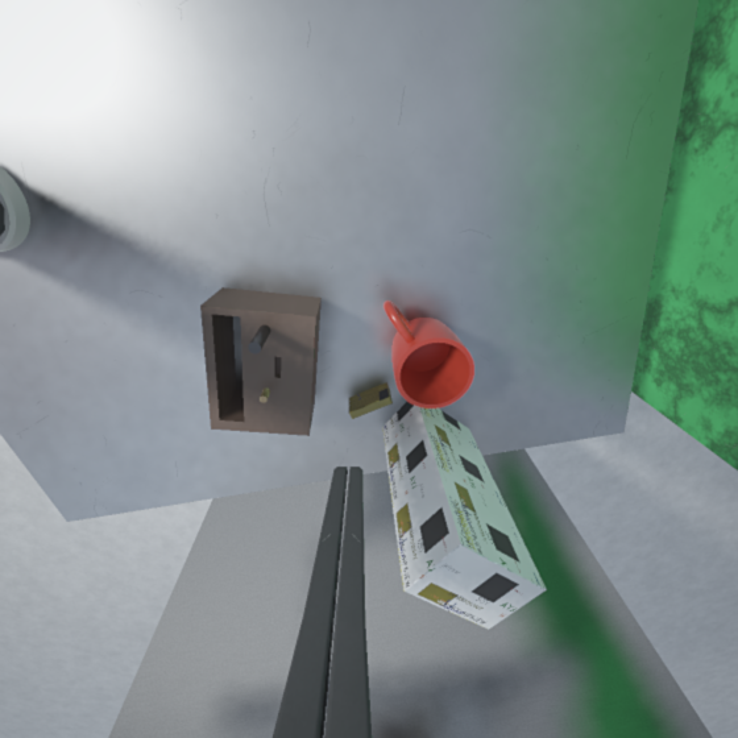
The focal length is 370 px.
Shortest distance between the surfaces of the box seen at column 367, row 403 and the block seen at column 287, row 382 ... 0.04 metres
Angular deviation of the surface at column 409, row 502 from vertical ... 0 deg
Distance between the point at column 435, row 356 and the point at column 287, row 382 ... 0.17 metres
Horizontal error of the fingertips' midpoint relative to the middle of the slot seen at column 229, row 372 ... 0.14 metres
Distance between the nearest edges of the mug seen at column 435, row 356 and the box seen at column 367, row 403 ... 0.02 metres
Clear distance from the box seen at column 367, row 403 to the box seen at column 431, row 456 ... 0.03 metres
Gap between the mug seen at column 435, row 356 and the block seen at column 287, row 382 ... 0.06 metres
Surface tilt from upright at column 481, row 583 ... 90 deg
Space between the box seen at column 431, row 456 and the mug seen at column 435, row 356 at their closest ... 0.02 metres
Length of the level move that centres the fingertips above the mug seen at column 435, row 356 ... 0.12 metres
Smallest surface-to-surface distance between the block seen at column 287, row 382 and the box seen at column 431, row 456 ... 0.09 metres
